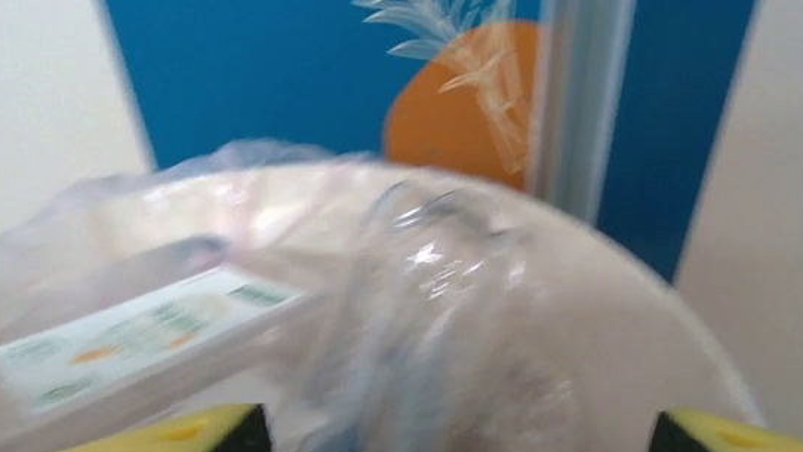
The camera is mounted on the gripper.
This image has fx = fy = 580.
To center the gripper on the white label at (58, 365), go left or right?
Left, judging by the image.
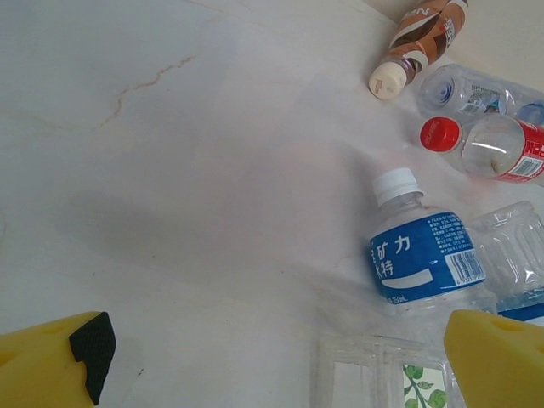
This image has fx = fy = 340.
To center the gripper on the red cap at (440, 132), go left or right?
Right, judging by the image.
